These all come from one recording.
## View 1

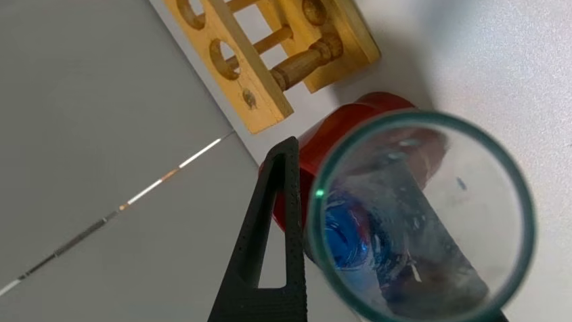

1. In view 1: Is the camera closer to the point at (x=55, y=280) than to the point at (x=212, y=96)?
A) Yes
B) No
A)
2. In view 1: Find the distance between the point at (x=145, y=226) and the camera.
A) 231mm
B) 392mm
B)
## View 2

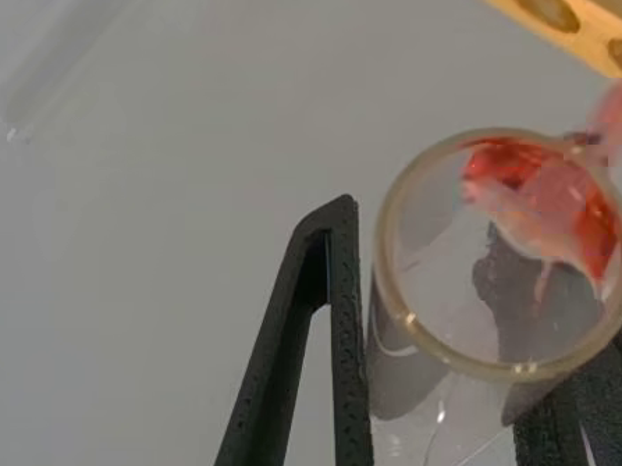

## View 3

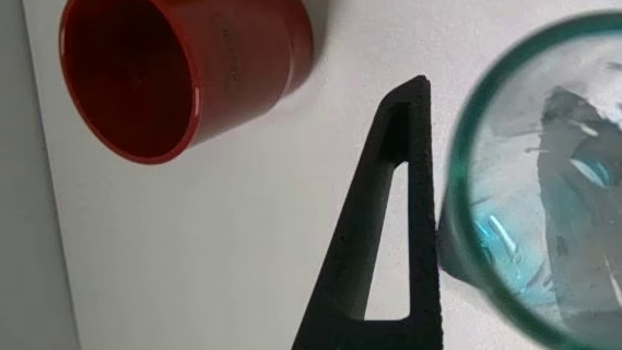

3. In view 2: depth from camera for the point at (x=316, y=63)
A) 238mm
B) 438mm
B)
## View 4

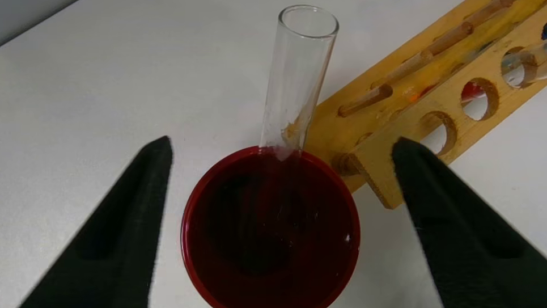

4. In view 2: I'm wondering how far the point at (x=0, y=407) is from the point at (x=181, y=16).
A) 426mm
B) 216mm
B)
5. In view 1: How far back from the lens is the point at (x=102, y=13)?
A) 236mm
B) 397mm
B)
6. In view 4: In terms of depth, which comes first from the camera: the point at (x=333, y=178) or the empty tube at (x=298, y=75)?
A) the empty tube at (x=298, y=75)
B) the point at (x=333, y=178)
A)
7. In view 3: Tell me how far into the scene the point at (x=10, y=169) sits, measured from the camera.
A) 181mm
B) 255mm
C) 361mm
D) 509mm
D)
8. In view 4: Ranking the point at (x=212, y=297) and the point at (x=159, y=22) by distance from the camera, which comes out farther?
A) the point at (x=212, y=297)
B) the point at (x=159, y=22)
B)
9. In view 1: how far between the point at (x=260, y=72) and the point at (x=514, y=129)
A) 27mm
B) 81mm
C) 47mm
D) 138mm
D)
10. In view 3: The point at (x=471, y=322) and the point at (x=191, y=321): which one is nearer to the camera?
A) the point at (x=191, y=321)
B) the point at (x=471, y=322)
B)
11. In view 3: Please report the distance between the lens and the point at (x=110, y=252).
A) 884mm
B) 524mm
B)
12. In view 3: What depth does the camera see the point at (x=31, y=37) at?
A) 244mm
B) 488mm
B)
